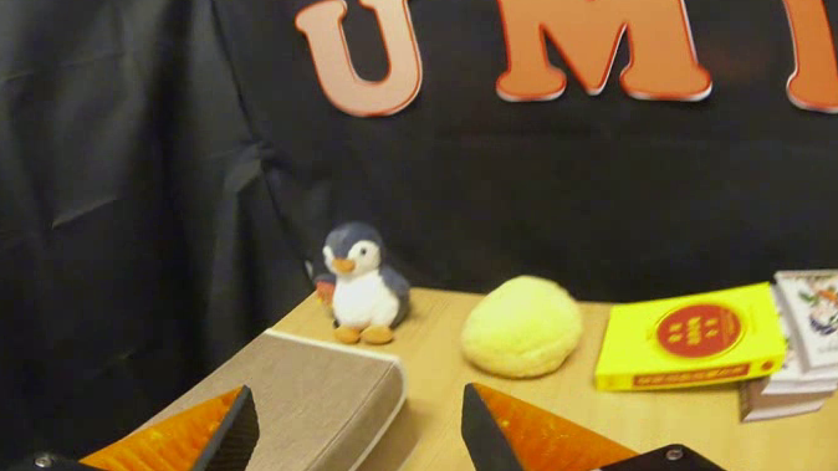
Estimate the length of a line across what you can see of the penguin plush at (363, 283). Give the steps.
True size ≈ 12.7 cm
Opposite edges: (331, 295), (398, 272)
Size in pixels = √((398 - 331)² + (295 - 272)²) = 71 px
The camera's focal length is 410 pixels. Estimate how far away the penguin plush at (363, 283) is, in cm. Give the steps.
Distance from the camera = focal length · true size / size in pixels = 410 · 12.7 / 71 = 73.3 cm
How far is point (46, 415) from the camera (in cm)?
62.4
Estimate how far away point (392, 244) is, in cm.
100.5
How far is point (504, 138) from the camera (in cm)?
70.3
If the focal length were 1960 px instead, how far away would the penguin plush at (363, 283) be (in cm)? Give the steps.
Distance from the camera = focal length · true size / size in pixels = 1960 · 12.7 / 71 = 350.6 cm
